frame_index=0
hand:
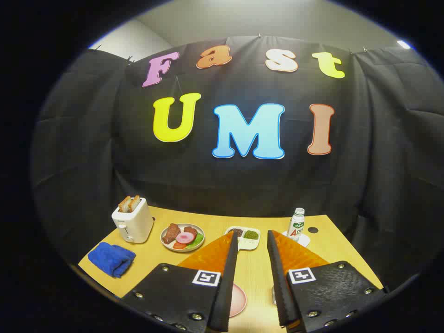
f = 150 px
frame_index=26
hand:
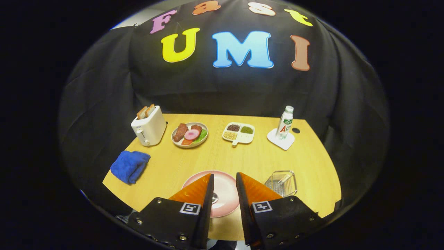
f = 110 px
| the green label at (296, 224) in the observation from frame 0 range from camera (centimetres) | 46.6 |
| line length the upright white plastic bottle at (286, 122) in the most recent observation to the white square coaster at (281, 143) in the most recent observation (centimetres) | 12.5 |
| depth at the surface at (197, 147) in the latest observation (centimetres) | 50.9 |
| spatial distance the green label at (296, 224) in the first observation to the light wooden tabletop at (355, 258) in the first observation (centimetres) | 34.4 |
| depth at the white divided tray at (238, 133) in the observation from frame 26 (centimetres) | 57.0 |
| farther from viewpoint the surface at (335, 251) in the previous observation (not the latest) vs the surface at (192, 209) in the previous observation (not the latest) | surface at (192, 209) in the previous observation (not the latest) |
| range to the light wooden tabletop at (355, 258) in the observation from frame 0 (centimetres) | 28.1 |
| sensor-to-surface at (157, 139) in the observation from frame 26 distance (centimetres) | 49.6 |
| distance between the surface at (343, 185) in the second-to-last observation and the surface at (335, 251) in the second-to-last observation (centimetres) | 43.5 |
